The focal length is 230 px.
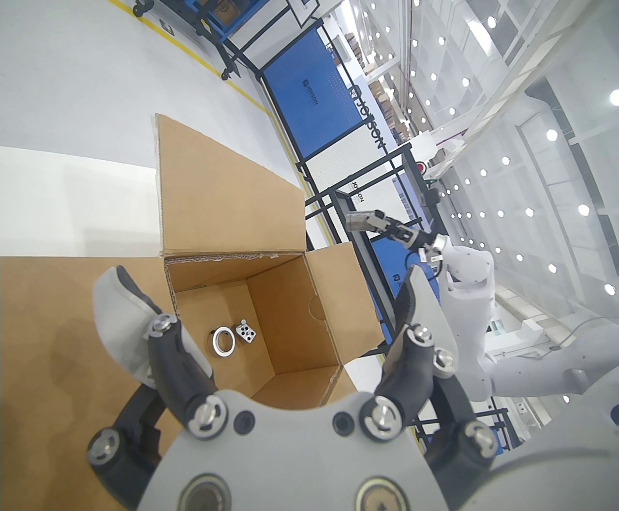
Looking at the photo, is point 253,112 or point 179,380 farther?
point 253,112

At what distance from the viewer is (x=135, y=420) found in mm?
73

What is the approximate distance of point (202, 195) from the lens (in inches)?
9.11

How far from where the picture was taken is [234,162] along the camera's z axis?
0.901ft

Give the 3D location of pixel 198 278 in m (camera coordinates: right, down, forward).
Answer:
(-0.138, 0.026, 0.325)

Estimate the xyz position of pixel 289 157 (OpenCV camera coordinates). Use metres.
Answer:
(-0.086, -1.407, 3.194)

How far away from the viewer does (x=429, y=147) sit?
4.265 m

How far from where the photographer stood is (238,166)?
0.281 meters

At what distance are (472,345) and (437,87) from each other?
19.554 feet

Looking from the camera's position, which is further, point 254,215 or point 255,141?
point 255,141

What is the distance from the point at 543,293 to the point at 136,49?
23.224 ft

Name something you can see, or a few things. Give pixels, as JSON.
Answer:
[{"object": "ring", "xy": [221, 341]}]

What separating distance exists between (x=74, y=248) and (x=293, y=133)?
3.604 metres

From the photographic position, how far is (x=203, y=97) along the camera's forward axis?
1869mm

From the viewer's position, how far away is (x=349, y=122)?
3030 mm

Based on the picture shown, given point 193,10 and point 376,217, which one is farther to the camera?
point 193,10

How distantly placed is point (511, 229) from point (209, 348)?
6356 millimetres

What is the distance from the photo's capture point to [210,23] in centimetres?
227.7
